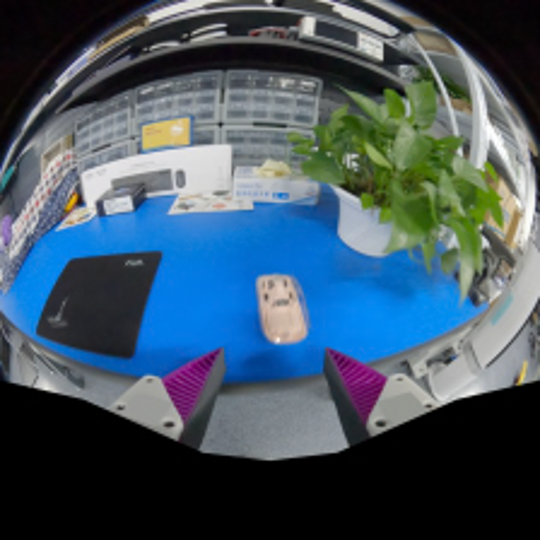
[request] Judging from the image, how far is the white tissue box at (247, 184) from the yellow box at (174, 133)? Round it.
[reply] ~26cm
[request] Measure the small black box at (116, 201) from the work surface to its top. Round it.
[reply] ~6cm
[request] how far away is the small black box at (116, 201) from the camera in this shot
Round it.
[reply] ~44cm
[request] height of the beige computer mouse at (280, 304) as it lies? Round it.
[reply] ~2cm
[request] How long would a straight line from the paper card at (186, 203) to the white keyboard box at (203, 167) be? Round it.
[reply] ~11cm
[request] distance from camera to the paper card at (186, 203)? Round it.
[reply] ~50cm
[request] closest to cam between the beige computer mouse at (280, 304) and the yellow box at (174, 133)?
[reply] The beige computer mouse
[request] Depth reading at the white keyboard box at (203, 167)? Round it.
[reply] ~51cm
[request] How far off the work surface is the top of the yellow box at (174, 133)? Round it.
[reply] ~22cm
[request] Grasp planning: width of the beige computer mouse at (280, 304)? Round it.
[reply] ~5cm
